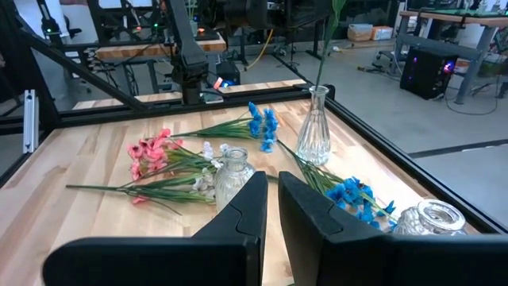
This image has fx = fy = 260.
How far is the vase at (x=313, y=147) from my fingertips?
33.9 cm
